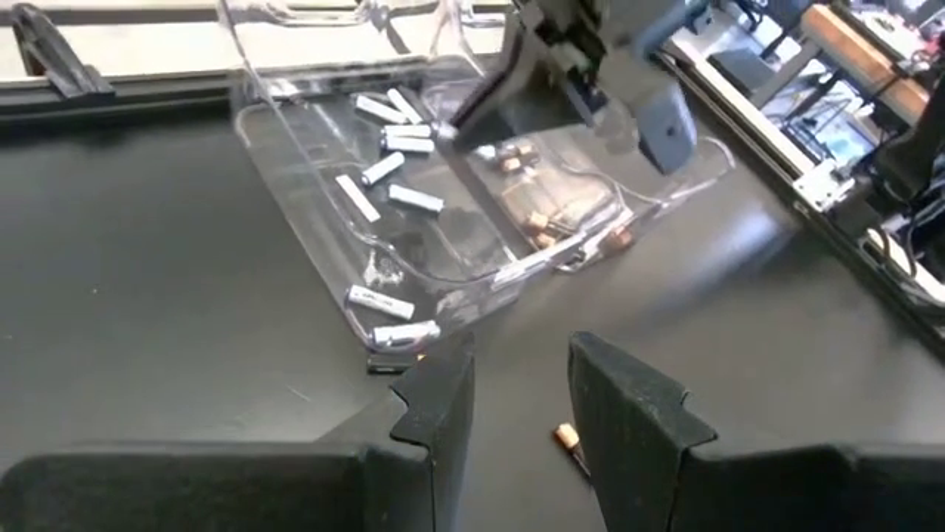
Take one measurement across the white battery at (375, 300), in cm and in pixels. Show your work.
Actual span: about 4.5 cm
Opposite edges: (347, 292), (413, 312)
Span in pixels = sqrt((413 - 347)^2 + (312 - 292)^2) = 69 px
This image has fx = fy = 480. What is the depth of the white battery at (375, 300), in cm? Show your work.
Depth = focal length * actual span / span in pixels = 480 * 4.5 / 69 = 31.3 cm
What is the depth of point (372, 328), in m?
0.301
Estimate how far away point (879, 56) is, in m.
1.234
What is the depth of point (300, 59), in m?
0.385
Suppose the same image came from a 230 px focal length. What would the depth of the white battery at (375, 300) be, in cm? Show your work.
Depth = focal length * actual span / span in pixels = 230 * 4.5 / 69 = 15.0 cm
